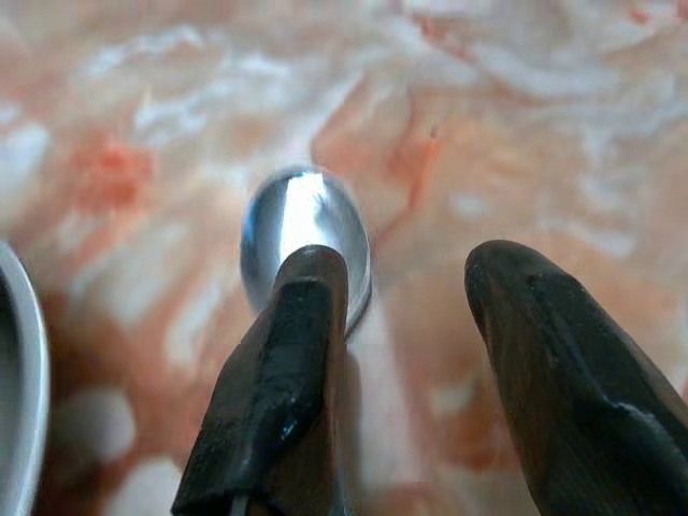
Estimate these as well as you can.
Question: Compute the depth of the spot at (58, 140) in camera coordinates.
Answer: 7.9 in

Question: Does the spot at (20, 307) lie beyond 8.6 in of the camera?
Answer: no

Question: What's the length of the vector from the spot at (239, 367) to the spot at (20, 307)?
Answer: 3.2 in

